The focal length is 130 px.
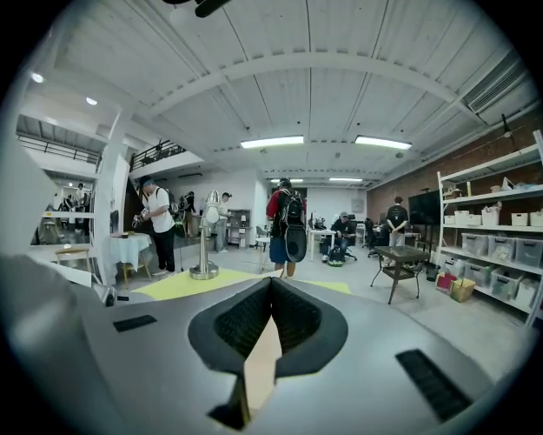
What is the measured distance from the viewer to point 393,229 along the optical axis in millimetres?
2242

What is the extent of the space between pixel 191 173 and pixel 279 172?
11.511ft

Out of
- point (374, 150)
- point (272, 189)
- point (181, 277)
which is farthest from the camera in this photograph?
point (272, 189)

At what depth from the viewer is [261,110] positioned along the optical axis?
1.89 metres

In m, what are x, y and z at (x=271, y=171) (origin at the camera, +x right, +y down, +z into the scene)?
(-0.004, -1.795, 4.979)

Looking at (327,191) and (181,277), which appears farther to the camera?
(327,191)

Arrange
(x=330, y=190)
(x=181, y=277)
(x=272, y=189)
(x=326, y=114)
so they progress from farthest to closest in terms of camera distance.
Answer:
1. (x=272, y=189)
2. (x=330, y=190)
3. (x=326, y=114)
4. (x=181, y=277)

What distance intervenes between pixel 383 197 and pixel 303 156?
347.7 cm

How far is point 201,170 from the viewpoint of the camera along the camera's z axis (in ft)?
14.99

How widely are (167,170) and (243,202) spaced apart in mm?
3186

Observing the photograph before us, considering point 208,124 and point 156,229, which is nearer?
point 156,229

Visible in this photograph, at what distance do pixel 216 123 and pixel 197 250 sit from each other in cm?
300.4

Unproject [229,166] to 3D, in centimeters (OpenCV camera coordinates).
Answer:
(-146.6, -177.8, 430.7)

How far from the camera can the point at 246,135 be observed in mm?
2634

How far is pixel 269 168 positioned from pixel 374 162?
3571 mm

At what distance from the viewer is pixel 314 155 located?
11.326ft

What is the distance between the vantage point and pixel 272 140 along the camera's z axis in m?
2.20

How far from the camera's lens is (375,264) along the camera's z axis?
2557 millimetres

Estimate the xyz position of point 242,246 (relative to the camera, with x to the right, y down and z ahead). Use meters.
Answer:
(-0.905, 0.920, 4.041)

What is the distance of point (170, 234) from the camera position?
1776 millimetres

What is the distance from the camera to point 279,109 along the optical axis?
1839mm

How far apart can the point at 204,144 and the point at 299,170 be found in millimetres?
3286

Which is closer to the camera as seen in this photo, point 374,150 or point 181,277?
point 181,277
